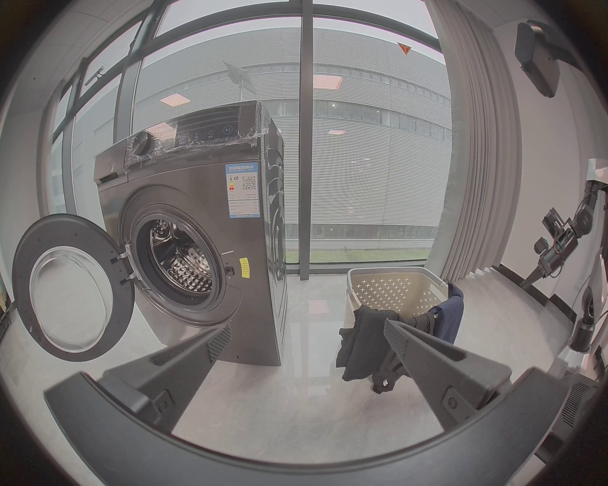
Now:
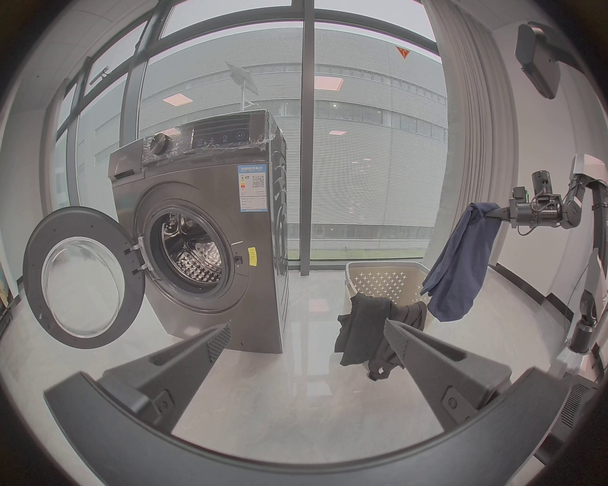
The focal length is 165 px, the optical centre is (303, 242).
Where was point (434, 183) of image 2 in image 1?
[437, 183]
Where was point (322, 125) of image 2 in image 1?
[321, 124]
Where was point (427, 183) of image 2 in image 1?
[429, 183]
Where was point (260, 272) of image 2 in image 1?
[254, 283]
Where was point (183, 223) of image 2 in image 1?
[175, 227]
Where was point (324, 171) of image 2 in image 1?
[323, 171]
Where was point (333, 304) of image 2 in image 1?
[335, 311]
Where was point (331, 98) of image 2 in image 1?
[330, 97]
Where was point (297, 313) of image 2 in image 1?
[296, 321]
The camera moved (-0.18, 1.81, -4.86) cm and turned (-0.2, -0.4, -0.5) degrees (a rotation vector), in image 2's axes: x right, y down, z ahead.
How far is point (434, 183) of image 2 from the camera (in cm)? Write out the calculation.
Match in image 1: (437, 183)
Lens distortion: too large to triangulate
Depth ≈ 108.1 cm
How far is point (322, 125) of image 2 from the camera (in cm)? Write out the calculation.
Match in image 1: (321, 124)
Lens distortion: too large to triangulate
Depth ≈ 94.5 cm
